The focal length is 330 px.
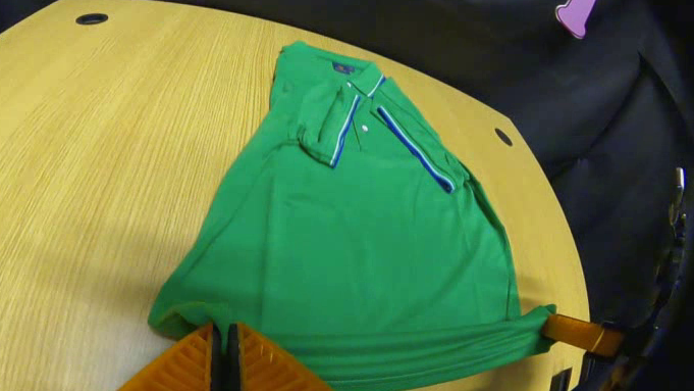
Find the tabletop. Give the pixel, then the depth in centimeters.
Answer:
(36, 184), 15.8 centimeters

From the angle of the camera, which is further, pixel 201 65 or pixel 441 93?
pixel 441 93

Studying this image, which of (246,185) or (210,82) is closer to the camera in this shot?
(246,185)

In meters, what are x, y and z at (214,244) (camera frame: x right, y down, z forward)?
(-0.088, 0.038, 0.204)

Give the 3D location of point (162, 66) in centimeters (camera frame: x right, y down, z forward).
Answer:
(-20.0, -17.4, 30.6)

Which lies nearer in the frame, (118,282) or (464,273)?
(118,282)

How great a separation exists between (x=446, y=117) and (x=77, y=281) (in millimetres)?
562

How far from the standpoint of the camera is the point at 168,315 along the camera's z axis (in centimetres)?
15.3

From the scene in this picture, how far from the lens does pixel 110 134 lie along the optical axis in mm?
218

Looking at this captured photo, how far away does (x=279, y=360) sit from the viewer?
113mm

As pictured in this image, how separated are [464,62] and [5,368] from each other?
34.35 inches

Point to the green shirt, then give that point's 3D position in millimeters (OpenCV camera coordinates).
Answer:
[351,254], at (5, 52, 253)

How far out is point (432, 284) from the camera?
0.904 feet

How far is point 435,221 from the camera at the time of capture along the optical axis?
1.078 feet

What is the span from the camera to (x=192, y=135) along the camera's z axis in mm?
260

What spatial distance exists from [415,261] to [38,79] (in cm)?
44.1

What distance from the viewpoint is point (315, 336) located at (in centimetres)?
19.7

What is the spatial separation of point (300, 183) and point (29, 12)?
72.8 centimetres

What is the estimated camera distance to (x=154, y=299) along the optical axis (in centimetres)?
16.4
